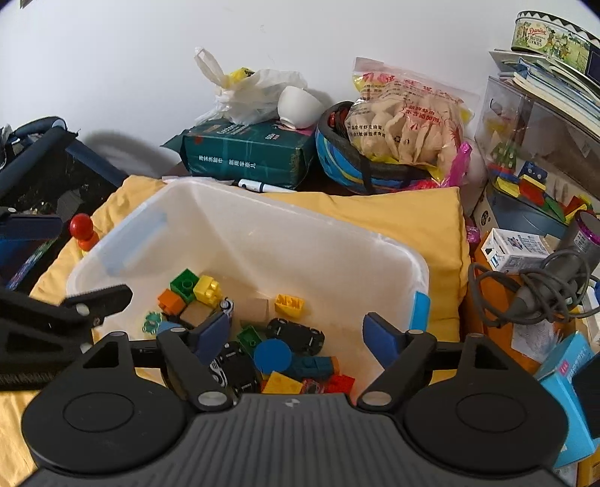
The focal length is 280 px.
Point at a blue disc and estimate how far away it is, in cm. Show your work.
Pixel: (273, 356)
Endpoints: (253, 360), (292, 351)
Span in pixels = √((292 - 253)² + (360 - 351)²) = 40 px
Physical span ≈ 3.9 cm
Distance from the camera = focal length × physical span / span in pixels = 280 × 3.9 / 40 = 27.3 cm
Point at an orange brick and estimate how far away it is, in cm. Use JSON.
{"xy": [171, 300], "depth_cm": 28.8}
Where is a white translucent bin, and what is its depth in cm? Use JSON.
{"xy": [300, 217], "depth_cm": 24.8}
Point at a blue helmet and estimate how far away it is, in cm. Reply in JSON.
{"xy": [338, 165], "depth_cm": 46.8}
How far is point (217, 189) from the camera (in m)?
0.268
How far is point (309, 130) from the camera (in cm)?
52.6
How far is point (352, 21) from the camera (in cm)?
41.7
